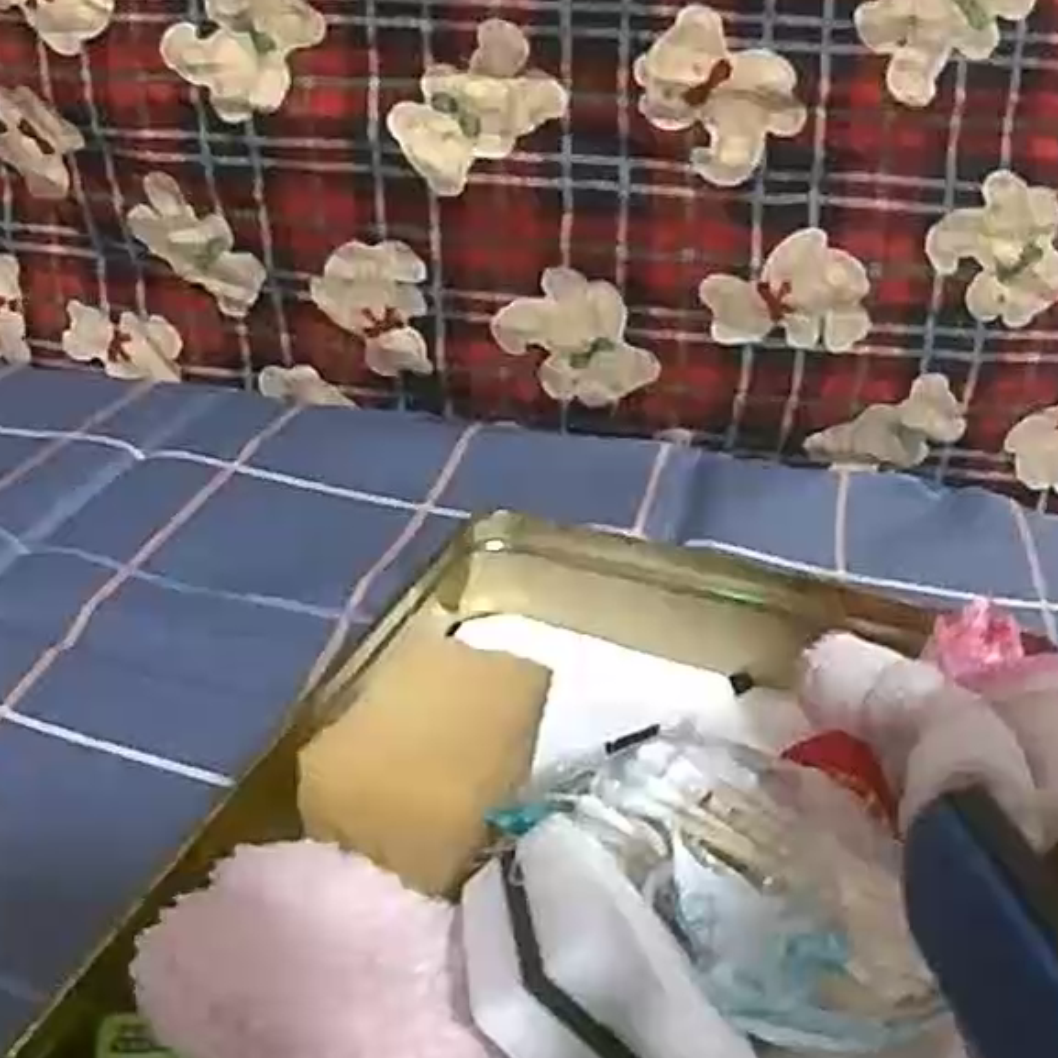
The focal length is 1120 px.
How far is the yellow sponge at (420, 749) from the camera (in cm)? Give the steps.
Actual span ≈ 4.5 cm
Edges: (337, 711), (513, 793)
Apparent span = √((513 - 337)² + (793 - 711)²) = 194 px
Depth = focal length × actual span / apparent span = 1120 × 4.5 / 194 = 26.0 cm
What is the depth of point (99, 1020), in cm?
20.2
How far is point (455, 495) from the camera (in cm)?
48.5
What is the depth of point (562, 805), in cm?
23.3
